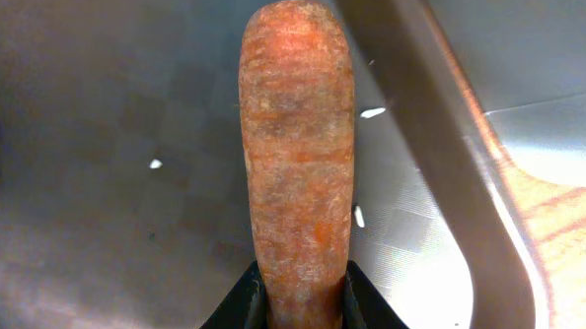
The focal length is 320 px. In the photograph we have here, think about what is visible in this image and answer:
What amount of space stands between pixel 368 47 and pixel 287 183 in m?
0.05

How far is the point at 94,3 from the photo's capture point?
92 mm

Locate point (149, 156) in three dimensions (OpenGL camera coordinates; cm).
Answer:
(-4.3, 0.2, -9.6)

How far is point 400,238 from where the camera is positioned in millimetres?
97

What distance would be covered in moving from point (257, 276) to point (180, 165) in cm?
4.0

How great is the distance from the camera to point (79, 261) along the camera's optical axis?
100 mm

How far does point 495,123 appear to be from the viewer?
3.62 inches

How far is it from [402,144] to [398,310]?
5.3cm

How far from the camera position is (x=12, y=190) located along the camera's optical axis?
3.87 inches

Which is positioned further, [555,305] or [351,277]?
[555,305]

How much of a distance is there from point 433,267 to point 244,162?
0.218 feet

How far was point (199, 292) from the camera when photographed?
10.1 cm

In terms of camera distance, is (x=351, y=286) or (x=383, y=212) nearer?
(x=351, y=286)

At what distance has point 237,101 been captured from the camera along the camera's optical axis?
0.09 meters

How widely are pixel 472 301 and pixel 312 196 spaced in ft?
0.23

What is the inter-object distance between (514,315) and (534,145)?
5.1cm

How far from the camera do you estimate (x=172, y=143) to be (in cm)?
9.6

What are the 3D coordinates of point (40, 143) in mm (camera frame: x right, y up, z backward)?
(-76, 6, -97)

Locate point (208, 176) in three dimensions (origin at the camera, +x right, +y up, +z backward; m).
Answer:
(-0.025, -0.004, -0.096)

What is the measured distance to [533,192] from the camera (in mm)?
97
